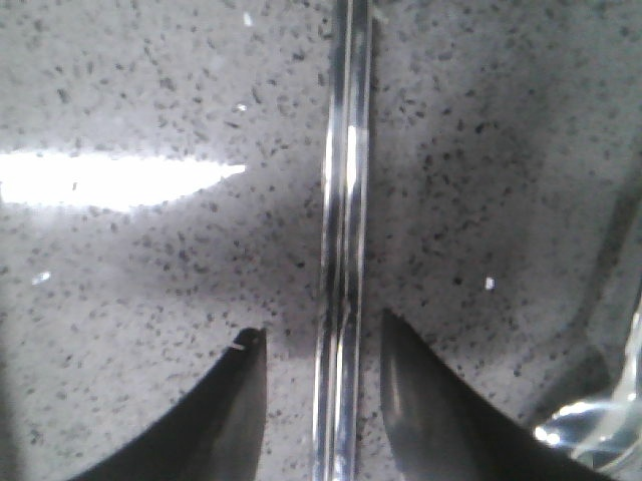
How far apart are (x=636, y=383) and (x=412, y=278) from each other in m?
0.072

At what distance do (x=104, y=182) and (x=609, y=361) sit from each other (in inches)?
5.86

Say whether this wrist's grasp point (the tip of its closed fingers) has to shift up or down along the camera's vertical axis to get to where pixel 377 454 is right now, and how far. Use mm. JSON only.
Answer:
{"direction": "down", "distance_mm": 38}

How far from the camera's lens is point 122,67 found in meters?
0.115

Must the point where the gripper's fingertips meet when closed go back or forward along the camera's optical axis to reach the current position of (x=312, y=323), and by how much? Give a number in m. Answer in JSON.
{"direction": "forward", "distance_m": 0.022}

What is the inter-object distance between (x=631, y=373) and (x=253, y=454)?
113mm

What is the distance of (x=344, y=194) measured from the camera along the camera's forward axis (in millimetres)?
127

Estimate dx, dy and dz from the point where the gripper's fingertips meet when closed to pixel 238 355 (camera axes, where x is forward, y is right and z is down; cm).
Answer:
(-1.9, -1.9, -0.7)

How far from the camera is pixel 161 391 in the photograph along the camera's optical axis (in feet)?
0.468

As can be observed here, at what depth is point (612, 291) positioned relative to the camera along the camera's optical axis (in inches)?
5.48

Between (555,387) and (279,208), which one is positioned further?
(555,387)

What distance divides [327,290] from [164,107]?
0.204 feet

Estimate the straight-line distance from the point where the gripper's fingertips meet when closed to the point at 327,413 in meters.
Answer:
0.038

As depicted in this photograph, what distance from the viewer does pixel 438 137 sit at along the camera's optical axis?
124 millimetres

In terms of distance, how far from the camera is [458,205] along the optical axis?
0.424 feet

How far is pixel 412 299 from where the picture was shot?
0.137 metres

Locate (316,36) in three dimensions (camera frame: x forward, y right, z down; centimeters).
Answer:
(11.5, 0.0, -4.5)

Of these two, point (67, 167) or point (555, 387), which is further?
point (555, 387)

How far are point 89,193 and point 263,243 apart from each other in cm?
4.5

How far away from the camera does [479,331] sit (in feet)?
0.464

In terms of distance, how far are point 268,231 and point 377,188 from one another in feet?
0.100

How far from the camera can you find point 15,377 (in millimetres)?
139

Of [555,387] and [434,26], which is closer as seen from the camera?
[434,26]

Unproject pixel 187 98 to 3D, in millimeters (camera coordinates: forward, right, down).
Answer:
(118, -31, -31)

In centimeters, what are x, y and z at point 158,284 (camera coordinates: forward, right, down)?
(13.2, -4.2, 1.5)
